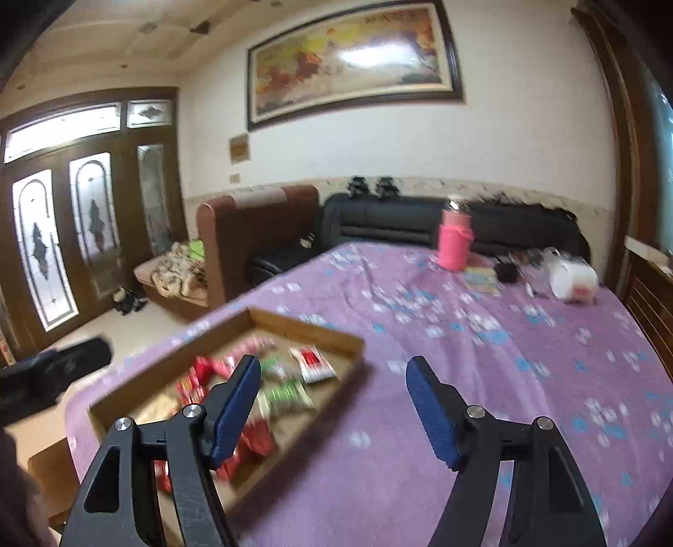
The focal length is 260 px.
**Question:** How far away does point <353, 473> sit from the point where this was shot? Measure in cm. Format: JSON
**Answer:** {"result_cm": 18.5}

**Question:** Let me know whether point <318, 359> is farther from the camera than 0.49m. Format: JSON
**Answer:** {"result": false}

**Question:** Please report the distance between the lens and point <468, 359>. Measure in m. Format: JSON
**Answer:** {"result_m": 0.307}

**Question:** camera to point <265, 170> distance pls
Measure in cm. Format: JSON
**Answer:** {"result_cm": 218.2}

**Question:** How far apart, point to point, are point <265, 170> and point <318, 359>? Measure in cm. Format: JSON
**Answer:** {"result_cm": 230.6}

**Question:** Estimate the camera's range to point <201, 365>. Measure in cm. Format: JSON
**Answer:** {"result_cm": 28.8}

